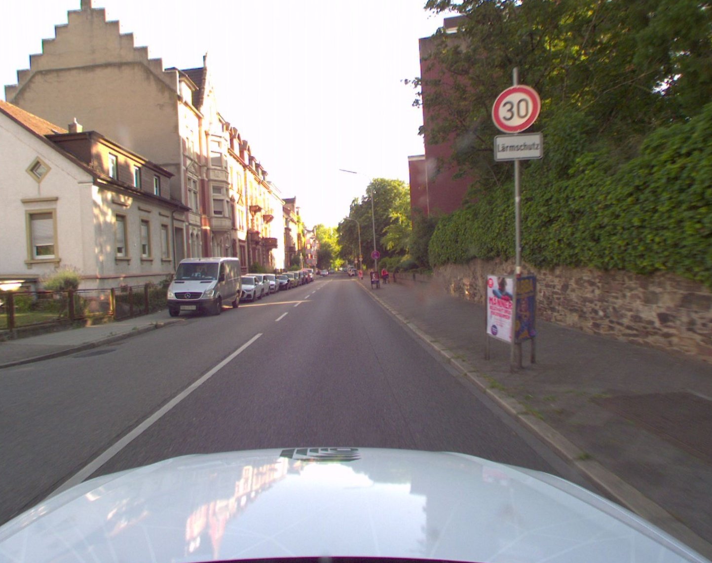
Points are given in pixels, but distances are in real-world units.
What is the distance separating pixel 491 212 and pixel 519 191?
7.69ft

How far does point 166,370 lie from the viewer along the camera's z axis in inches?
299

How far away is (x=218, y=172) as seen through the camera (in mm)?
36821

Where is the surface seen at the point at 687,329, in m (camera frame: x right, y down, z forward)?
(4.29, 0.62, 6.73)

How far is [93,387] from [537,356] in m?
6.52

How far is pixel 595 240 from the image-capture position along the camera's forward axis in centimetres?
843

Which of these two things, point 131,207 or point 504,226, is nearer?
point 504,226

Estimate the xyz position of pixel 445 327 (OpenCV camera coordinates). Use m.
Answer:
(2.03, 1.06, 11.54)

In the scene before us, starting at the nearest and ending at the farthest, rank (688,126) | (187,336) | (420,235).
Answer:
(688,126), (187,336), (420,235)

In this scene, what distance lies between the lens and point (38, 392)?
6.39m

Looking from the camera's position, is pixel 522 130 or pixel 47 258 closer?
pixel 522 130

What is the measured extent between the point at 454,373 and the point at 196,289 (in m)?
13.1

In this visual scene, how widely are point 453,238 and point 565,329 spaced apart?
8667mm

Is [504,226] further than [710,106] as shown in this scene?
Yes

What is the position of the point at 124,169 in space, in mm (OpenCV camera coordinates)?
(-11732, -5564, 22871)

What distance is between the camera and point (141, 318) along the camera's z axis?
18677mm

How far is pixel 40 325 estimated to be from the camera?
43.5 ft

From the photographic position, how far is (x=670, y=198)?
6.30 metres

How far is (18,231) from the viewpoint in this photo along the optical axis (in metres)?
19.2

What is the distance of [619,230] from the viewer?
752 cm

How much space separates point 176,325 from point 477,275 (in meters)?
10.3

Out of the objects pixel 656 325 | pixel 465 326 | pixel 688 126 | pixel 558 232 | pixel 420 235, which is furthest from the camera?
pixel 420 235

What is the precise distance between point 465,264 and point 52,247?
58.0ft
